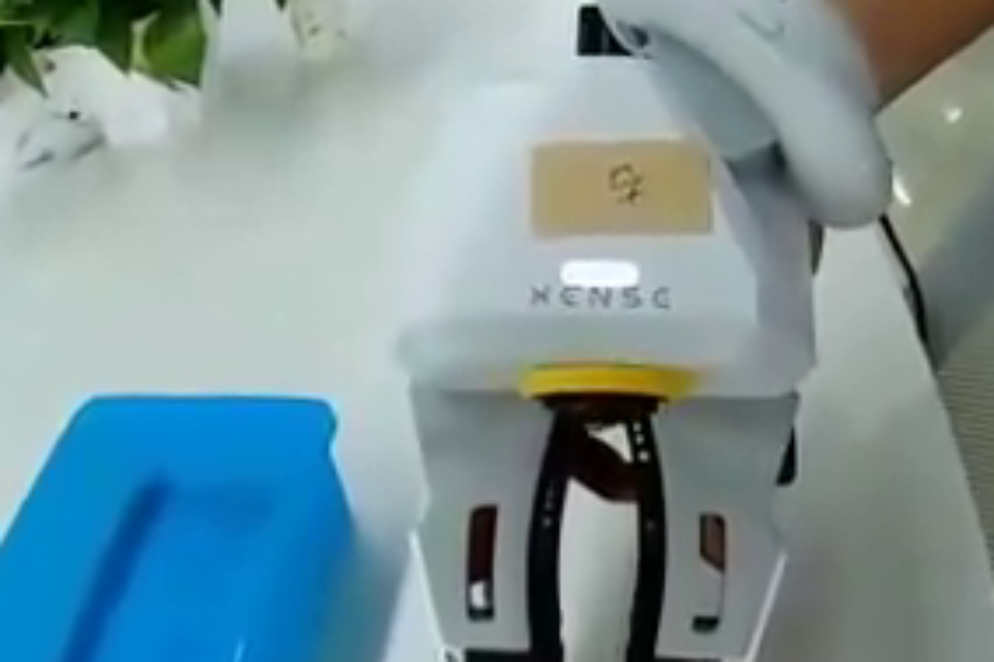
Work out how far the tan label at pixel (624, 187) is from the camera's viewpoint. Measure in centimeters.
~9.7 centimeters

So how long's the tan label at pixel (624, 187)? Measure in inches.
~1.0 inches

